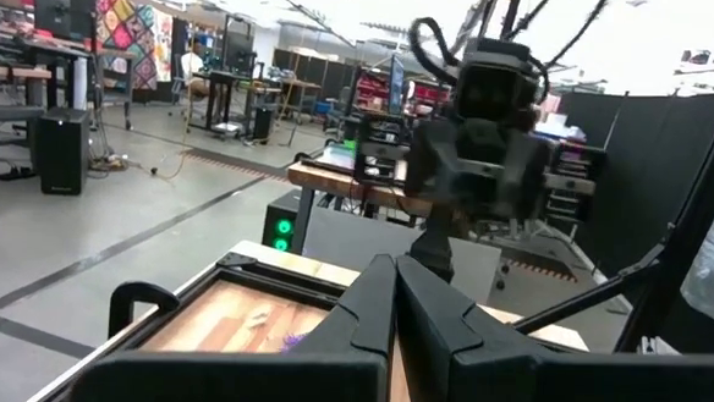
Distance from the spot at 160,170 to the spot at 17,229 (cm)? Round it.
168 centimeters.
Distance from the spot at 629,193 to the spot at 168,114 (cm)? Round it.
634 centimeters.
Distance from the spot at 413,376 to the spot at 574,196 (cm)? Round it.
27 centimeters.
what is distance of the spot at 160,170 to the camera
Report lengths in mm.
4071 millimeters.
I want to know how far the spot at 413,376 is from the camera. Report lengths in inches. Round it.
3 inches.
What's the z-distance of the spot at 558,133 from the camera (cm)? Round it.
412 centimeters.
